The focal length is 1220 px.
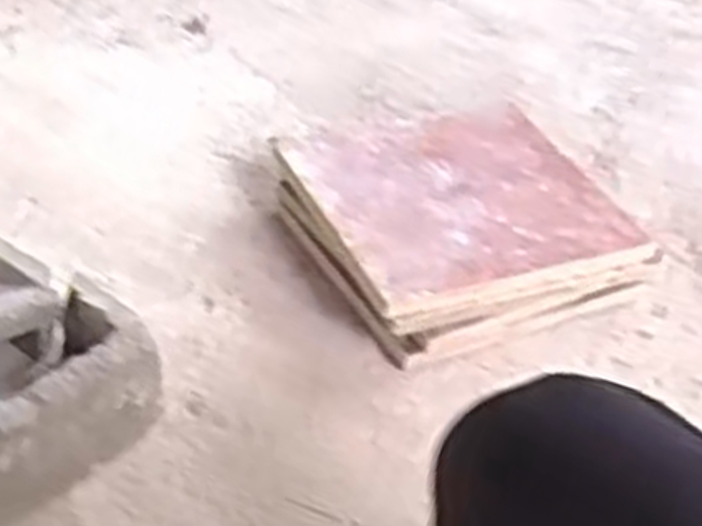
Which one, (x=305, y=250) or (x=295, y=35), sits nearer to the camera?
(x=305, y=250)

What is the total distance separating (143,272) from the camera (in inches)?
41.57

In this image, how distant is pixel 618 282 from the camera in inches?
41.18

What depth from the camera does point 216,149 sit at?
46.67 inches

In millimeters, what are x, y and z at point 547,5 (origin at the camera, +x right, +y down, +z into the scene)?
(225, -297, 1441)

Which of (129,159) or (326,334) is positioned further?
(129,159)

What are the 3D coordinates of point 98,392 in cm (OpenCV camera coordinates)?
(-17.8, 9.2, 84.9)

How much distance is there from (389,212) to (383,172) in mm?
52

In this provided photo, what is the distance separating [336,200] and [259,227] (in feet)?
0.323

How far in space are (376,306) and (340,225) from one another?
88 mm

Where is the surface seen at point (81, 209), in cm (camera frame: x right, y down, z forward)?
(-24.7, -5.0, 110.8)

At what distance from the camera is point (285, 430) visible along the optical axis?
93.2cm

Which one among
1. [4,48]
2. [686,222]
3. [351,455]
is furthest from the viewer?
[4,48]

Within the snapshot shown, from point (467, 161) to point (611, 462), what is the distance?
0.592 m

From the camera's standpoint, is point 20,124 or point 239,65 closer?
point 20,124

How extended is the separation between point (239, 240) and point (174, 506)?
0.294 metres

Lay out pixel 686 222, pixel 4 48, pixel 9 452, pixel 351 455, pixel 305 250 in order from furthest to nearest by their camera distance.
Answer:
pixel 4 48 > pixel 686 222 > pixel 305 250 > pixel 351 455 > pixel 9 452

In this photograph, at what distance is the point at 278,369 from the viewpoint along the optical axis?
97.7cm

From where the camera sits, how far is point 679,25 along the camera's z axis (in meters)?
1.420

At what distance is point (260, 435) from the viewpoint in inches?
36.42

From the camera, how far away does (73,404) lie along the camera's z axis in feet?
2.748

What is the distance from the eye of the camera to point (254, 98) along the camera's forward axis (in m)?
1.270

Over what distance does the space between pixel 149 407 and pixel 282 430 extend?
10.6 centimetres
